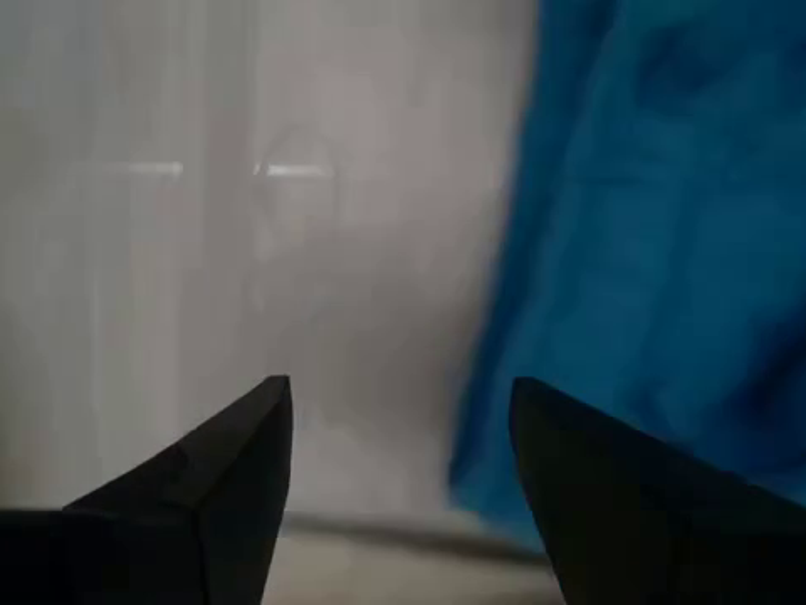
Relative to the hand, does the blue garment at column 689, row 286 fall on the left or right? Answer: right
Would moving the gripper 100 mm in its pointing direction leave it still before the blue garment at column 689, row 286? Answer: no
